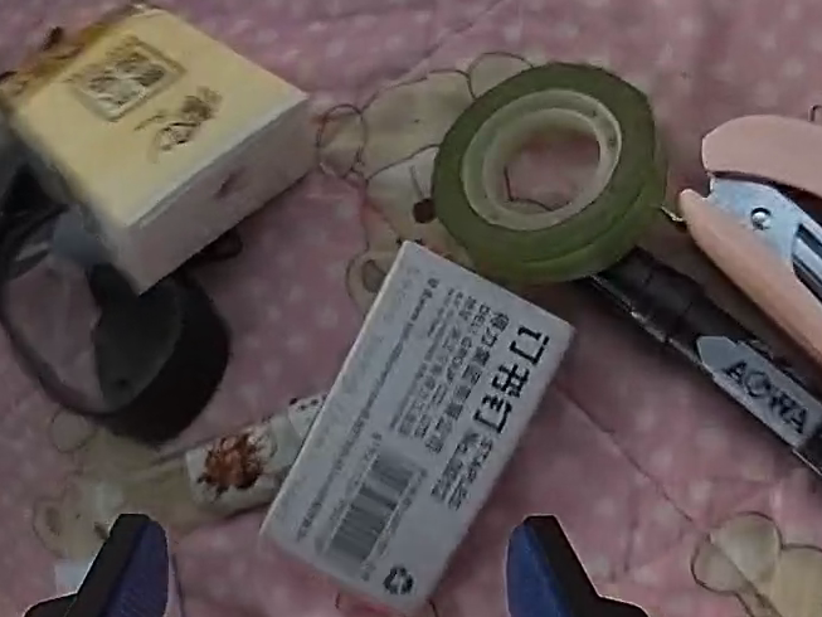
If the image is rotated 180 degrees, which side of the black marker seen at (820, 428) does the green tape roll seen at (548, 169) end up on: right or left?
right
Were the photo printed and hung upside down on a wall, which of the green tape roll seen at (548, 169) or the black marker seen at (820, 428) would be seen nearer the ceiling?
the black marker
Which side edge of the image is the green tape roll seen at (548, 169) not close to, left or right?
left
